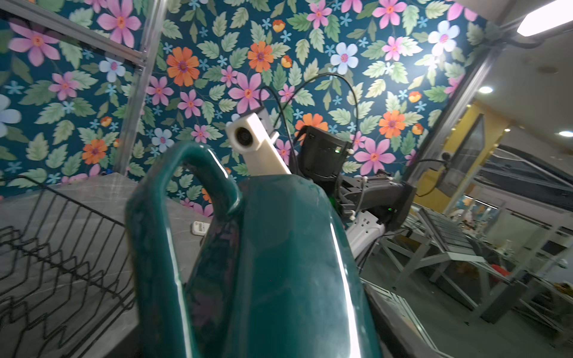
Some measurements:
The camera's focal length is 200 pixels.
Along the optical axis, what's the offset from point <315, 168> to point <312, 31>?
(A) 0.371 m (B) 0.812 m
(A)
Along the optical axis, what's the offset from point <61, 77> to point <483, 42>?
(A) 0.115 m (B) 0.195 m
(A)
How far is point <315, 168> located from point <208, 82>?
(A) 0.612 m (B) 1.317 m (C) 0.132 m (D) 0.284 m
(A)
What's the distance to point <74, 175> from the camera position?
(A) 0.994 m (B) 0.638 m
(B)
